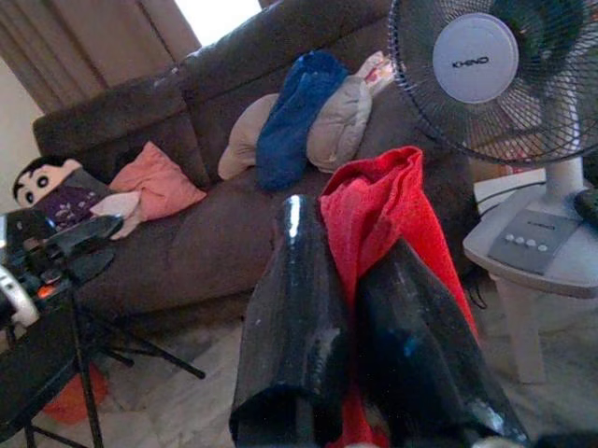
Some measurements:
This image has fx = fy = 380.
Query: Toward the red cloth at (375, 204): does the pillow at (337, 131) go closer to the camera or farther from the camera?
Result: Closer
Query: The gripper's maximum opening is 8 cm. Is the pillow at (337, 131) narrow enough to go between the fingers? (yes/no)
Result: No
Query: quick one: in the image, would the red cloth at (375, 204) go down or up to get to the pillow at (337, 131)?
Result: Up
